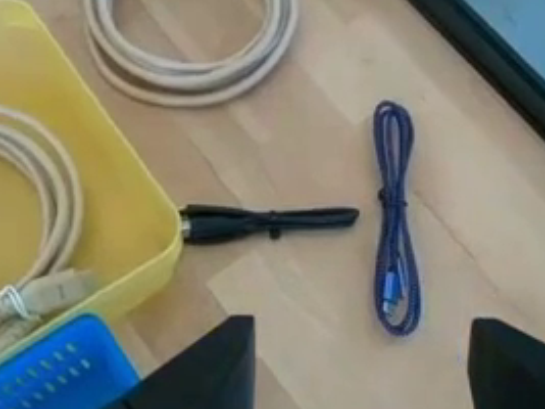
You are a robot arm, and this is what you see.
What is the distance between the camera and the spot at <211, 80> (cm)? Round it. 44 cm
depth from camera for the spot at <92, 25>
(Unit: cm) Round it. 45 cm
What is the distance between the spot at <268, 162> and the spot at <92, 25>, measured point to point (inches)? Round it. 6 in
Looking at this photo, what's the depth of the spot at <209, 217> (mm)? 402 mm
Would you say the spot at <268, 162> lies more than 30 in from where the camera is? no
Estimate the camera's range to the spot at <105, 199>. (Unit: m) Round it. 0.41 m
